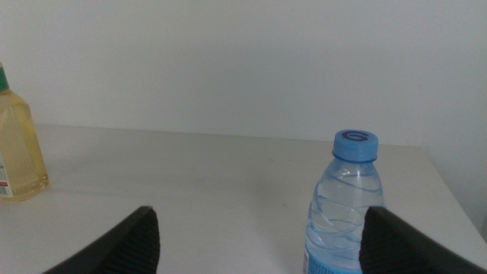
From where this photo was taken, how far away is the bottle near x=348, y=186?
A. 379 millimeters B. 246 millimeters
B
What left-right shift would put the TCP in line with the bottle near x=348, y=186?
A. 69 millimeters right B. 69 millimeters left
A
